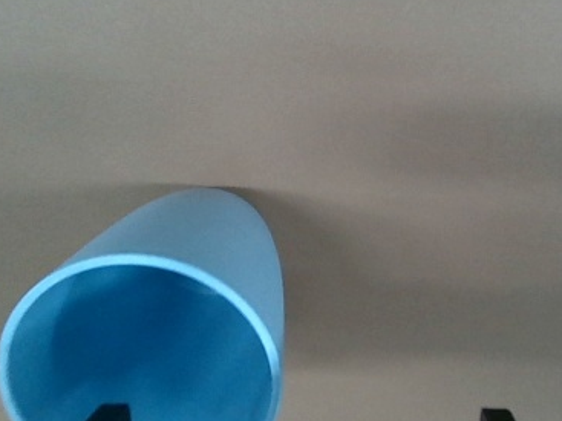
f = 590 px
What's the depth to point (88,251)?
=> around 173 mm
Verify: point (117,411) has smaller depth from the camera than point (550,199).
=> yes
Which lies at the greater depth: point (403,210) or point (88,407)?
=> point (403,210)
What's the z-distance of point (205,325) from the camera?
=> around 258 mm
